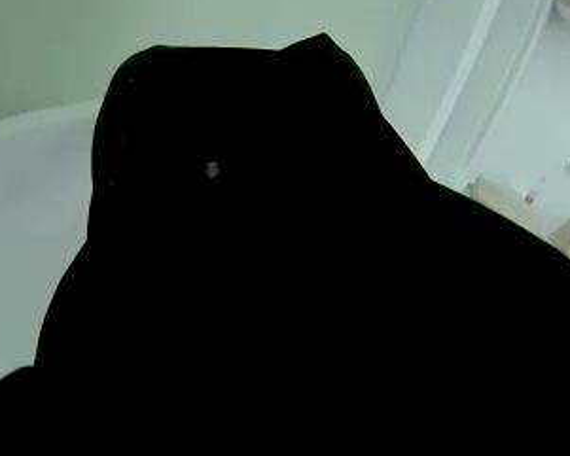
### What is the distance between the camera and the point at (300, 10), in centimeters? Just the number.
44.7

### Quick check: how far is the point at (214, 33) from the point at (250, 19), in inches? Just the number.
2.7

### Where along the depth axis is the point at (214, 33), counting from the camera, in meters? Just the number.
0.369

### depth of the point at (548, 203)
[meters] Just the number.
1.677

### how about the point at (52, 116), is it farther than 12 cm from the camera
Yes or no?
yes

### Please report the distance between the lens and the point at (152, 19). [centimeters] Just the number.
29.7

